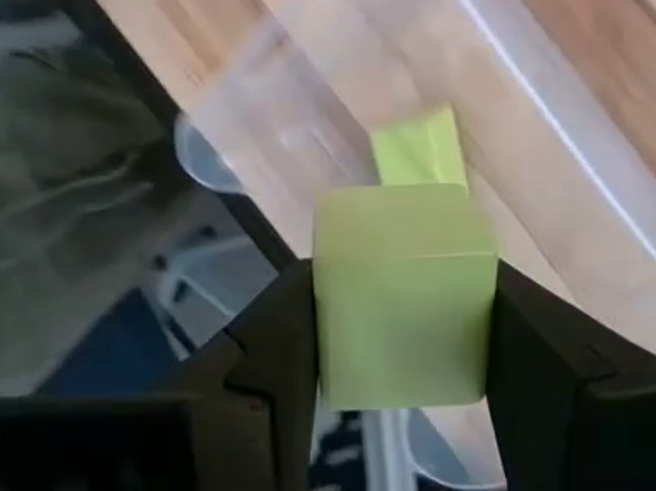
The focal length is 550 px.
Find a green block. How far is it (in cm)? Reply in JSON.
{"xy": [404, 263], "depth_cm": 8.5}
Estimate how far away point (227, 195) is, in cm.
34.7
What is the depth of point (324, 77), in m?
0.282
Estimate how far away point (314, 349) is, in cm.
9.4
